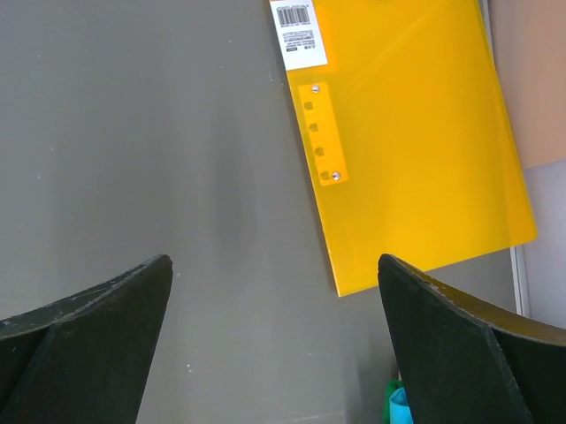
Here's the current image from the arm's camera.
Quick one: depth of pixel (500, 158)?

14.9 inches.

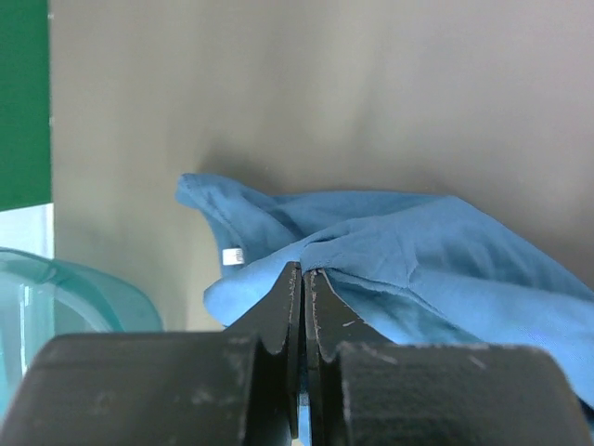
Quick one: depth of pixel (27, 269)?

12.2 inches.

